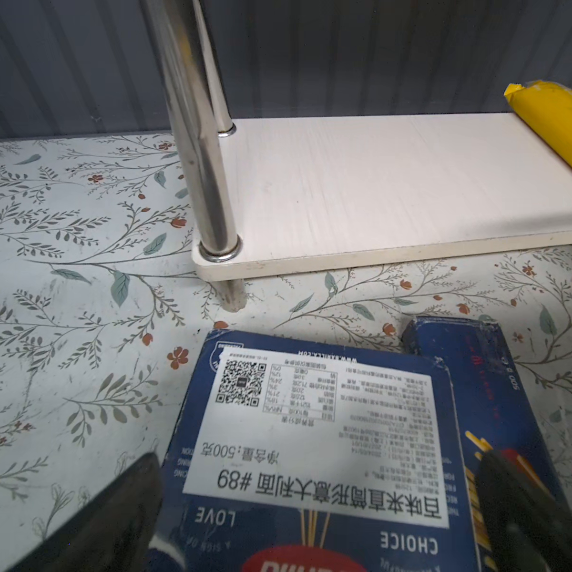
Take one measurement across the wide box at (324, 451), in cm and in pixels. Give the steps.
Physical size ~ 13.7 cm
Edges: (168, 451), (461, 451)
Size in pixels = 461 - 168 = 293 px
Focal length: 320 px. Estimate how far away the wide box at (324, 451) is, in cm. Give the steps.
Distance = focal length * physical size / size in pixels = 320 * 13.7 / 293 = 15.0 cm
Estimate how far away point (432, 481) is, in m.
0.15
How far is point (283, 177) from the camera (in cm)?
29.0
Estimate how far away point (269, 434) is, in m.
0.15
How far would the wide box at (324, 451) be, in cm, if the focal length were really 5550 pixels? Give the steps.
Distance = focal length * physical size / size in pixels = 5550 * 13.7 / 293 = 259.5 cm
